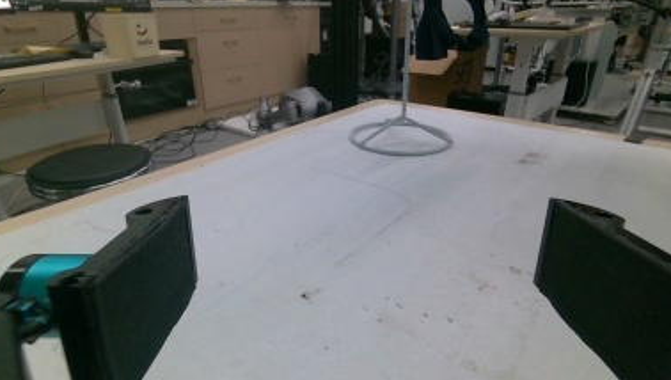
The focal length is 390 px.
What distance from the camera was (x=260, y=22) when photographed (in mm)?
3013

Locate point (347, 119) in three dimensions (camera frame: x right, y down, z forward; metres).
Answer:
(0.018, -0.111, 0.612)

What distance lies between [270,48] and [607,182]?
308.6 cm

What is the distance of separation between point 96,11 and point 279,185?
5.599ft

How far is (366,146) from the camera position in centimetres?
48.9

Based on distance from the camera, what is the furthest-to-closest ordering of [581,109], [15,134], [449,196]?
[581,109] → [15,134] → [449,196]

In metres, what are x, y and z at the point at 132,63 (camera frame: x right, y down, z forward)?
(-0.745, -0.465, 1.394)

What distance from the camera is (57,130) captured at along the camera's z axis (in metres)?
1.682

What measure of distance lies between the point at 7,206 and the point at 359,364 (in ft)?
6.995

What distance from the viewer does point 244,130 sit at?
2634mm

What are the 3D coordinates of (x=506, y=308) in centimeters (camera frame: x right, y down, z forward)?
(10.4, 7.2, 23.4)

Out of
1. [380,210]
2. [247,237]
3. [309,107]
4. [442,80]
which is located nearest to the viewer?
[247,237]

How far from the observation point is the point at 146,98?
2.575 metres

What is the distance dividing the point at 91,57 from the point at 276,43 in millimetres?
1948

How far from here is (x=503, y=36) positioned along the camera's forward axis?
1.807 meters

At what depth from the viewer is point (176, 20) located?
8.366 ft

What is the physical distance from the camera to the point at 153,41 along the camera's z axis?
1.454 m

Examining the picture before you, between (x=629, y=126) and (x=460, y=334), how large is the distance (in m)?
2.295

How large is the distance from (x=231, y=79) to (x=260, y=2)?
24.66 inches

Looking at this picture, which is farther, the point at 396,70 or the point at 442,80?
the point at 396,70

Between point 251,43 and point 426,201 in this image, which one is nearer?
point 426,201

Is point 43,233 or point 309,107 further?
point 309,107

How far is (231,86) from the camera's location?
2.990 m
